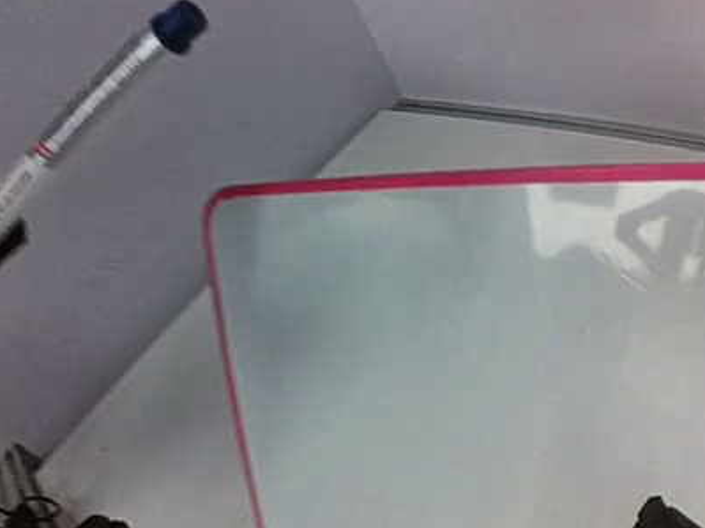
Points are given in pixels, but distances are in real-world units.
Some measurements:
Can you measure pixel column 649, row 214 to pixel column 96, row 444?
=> 66.2 centimetres
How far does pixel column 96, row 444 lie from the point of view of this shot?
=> 65.9 centimetres
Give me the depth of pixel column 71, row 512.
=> 59.5 centimetres
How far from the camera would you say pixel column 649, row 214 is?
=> 18.7 centimetres
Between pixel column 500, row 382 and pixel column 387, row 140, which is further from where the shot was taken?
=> Pixel column 387, row 140
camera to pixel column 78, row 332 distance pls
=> 70.2 centimetres
